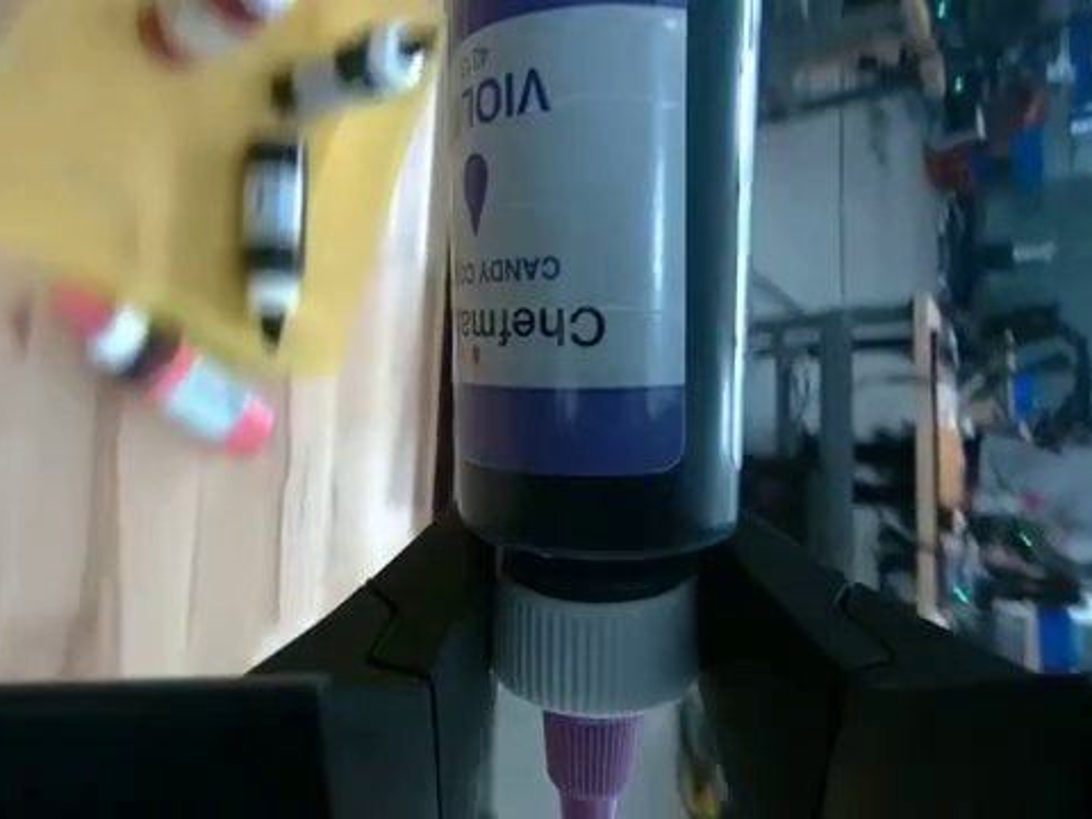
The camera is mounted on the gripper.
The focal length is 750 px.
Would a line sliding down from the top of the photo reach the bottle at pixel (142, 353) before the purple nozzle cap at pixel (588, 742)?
yes
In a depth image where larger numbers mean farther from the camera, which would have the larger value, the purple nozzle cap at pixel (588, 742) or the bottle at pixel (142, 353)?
the bottle
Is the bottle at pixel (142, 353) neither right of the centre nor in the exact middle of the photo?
yes
